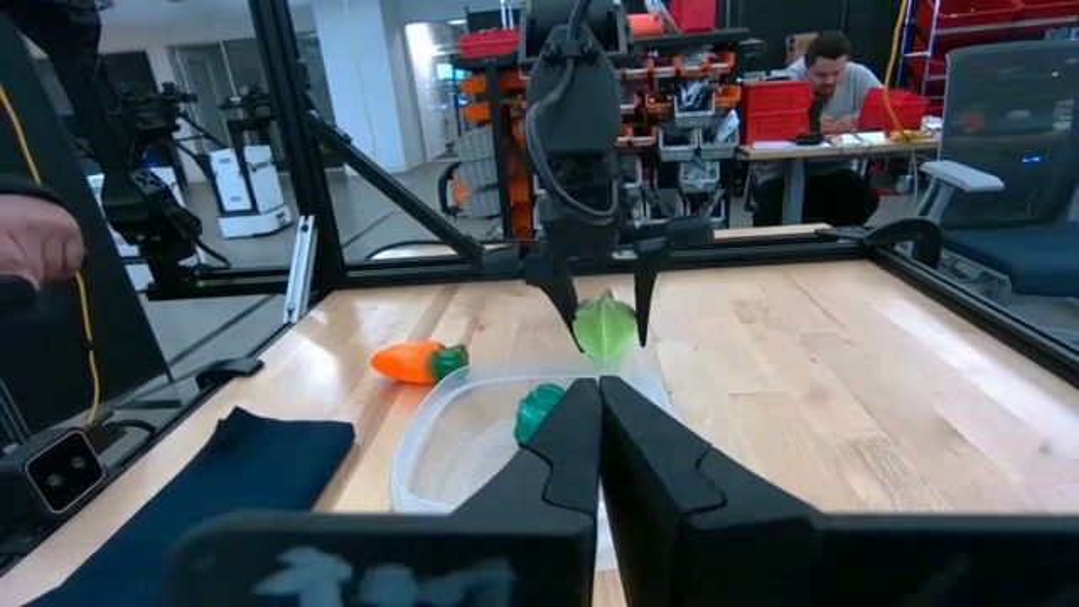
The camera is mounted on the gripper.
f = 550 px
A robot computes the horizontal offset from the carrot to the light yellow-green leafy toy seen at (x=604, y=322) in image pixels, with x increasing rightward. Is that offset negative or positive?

Positive

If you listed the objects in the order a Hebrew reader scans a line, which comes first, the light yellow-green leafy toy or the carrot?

The light yellow-green leafy toy

